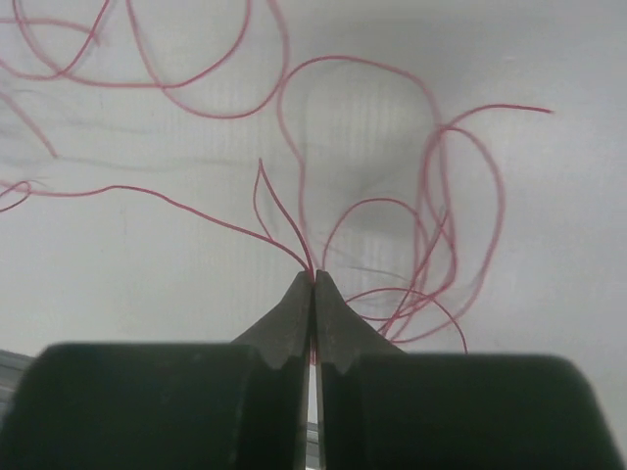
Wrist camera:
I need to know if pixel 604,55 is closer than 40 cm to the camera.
Yes
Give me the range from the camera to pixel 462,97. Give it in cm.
It's roughly 18.5 cm from the lens.
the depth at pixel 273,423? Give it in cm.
4.9 cm from the camera.
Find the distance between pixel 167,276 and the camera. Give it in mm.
Roughly 251 mm from the viewpoint.
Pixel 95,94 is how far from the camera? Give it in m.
0.229 m.
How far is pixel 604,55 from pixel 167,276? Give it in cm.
Looks like 26.5 cm.
